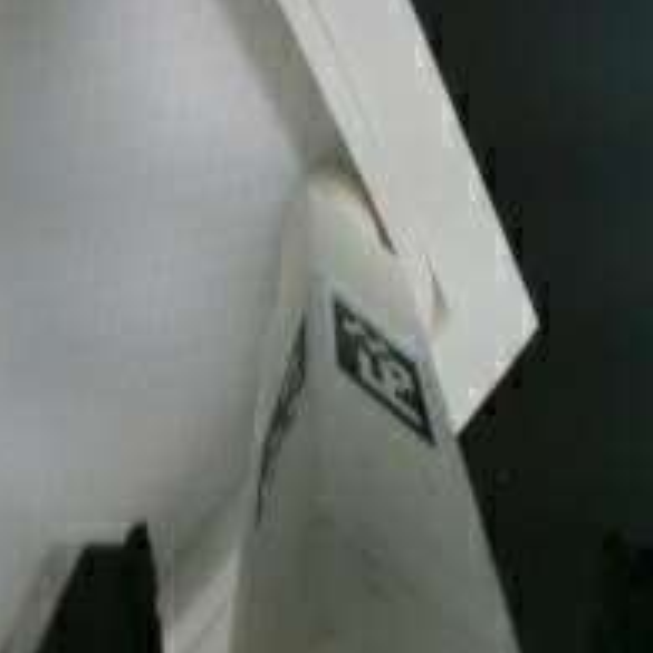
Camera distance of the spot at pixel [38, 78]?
16.6 centimetres

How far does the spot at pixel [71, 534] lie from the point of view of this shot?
20.0 centimetres

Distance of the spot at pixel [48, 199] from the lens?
17.5 centimetres

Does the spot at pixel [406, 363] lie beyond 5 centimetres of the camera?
Yes

